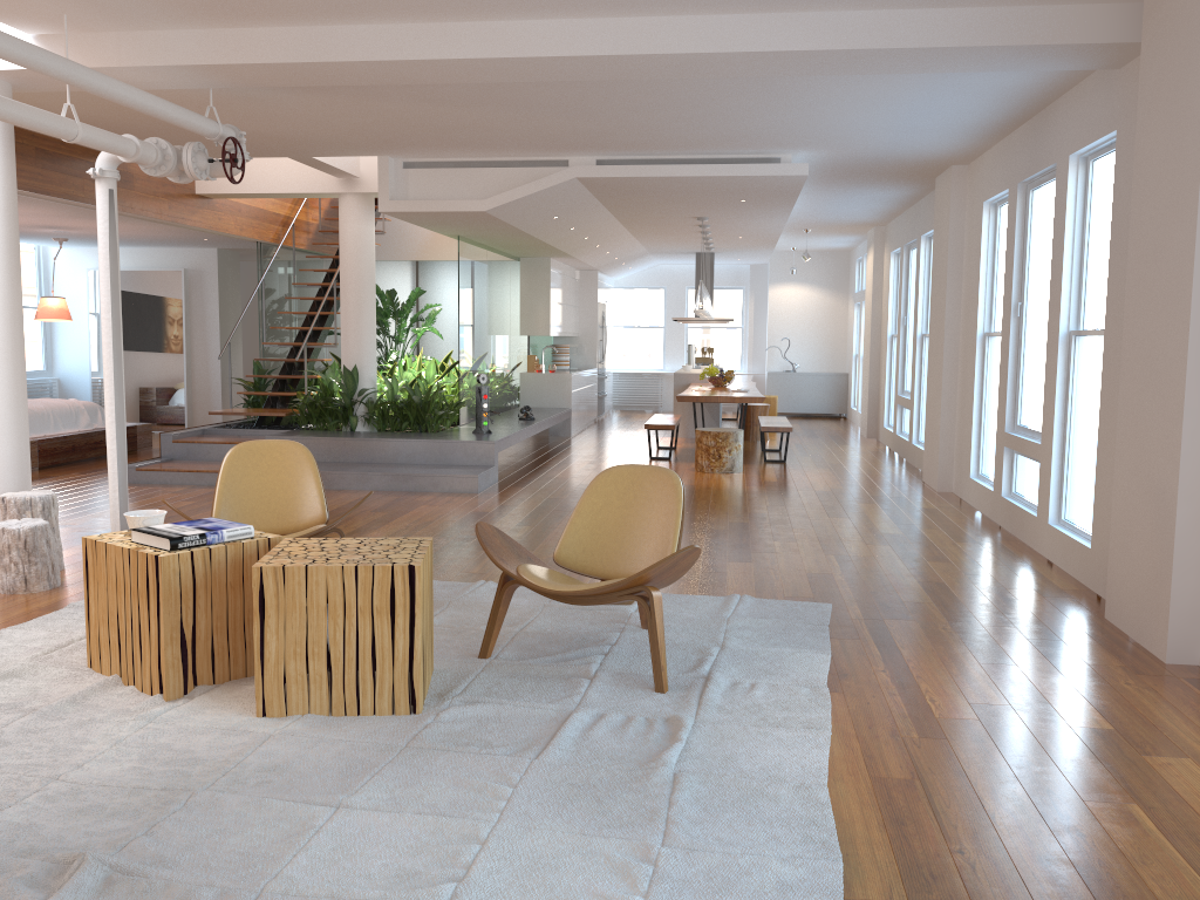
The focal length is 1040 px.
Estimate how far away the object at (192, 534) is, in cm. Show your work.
Edges: (133, 541), (252, 526)
True size ≈ 44.1 cm
Size in the image = sqrt((252 - 133)^2 + (541 - 526)^2) = 120 px
Distance = focal length * true size / size in the image = 1040 * 44.1 / 120 = 382.2 cm
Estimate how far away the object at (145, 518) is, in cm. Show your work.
Edges: (124, 516), (166, 511)
True size ≈ 16.3 cm
Size in the image = sqrt((166 - 124)^2 + (516 - 511)^2) = 42 px
Distance = focal length * true size / size in the image = 1040 * 16.3 / 42 = 403.6 cm
